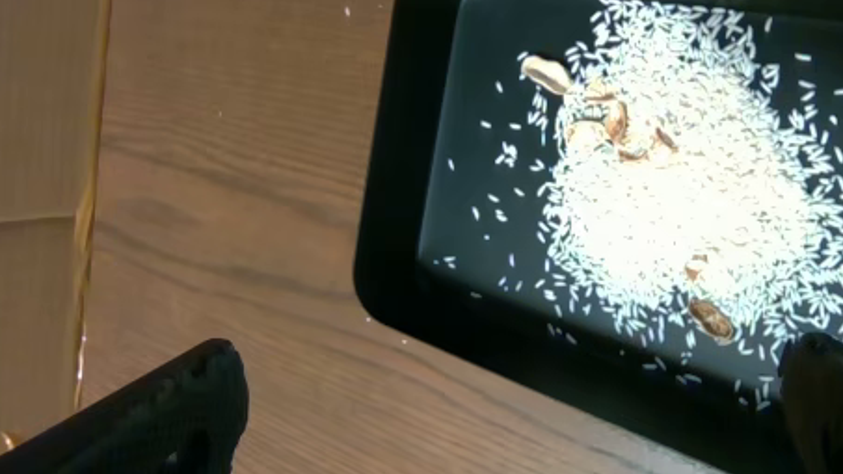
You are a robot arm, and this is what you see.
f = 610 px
- What is the separation between the fingertips and the black tray at (412, 192)? Tell me briefly.
- Looks like 0.24 metres.
